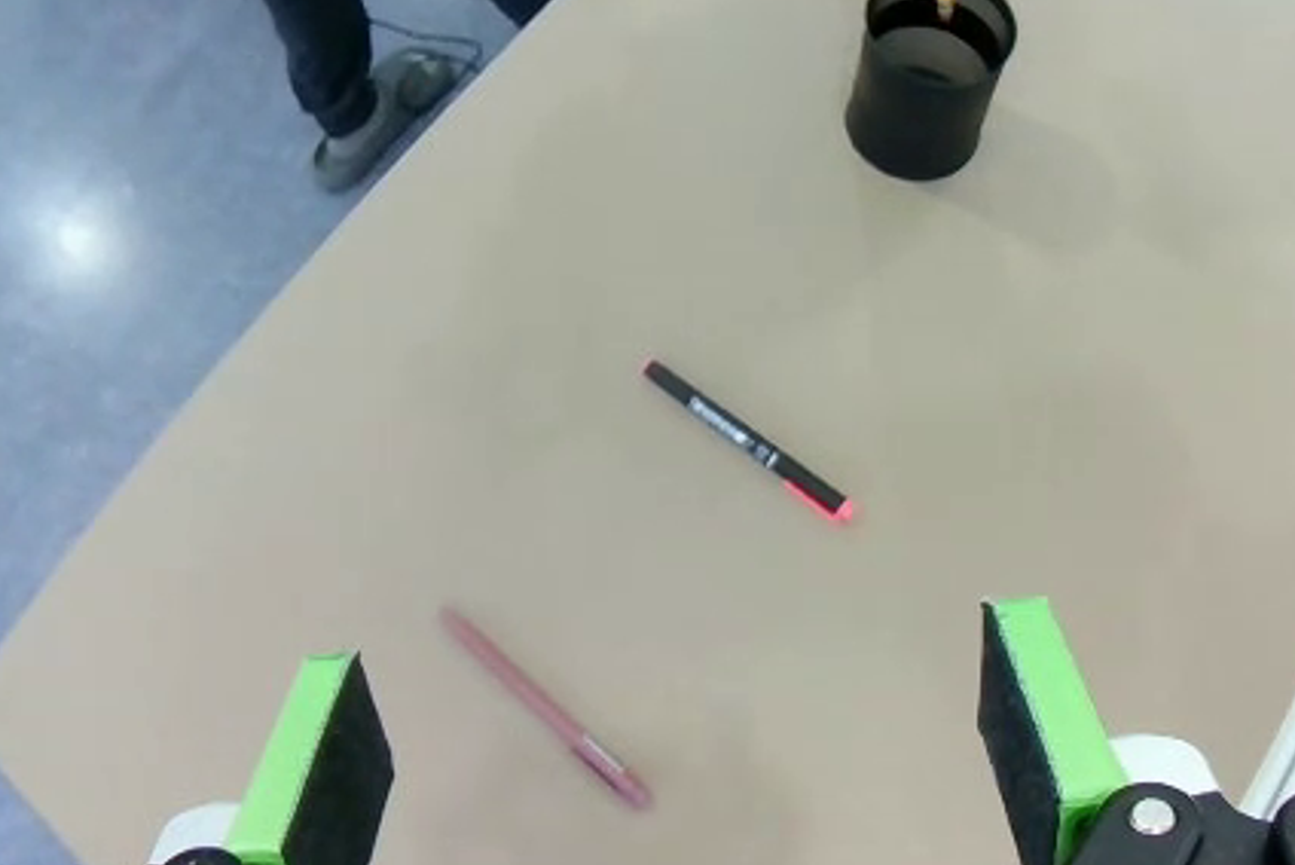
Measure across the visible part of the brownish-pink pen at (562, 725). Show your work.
Real span ≈ 14.3 cm
Edges: (442, 611), (646, 805)
Span in the image = sqrt((646 - 442)^2 + (805 - 611)^2) = 282 px
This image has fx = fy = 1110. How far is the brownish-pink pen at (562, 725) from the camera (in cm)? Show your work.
Depth = focal length * real span / span in the image = 1110 * 14.3 / 282 = 56.3 cm
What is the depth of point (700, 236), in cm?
63.1
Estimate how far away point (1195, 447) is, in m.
0.569
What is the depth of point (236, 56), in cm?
187.7
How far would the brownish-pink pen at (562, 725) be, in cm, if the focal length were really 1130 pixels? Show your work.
Depth = focal length * real span / span in the image = 1130 * 14.3 / 282 = 57.3 cm
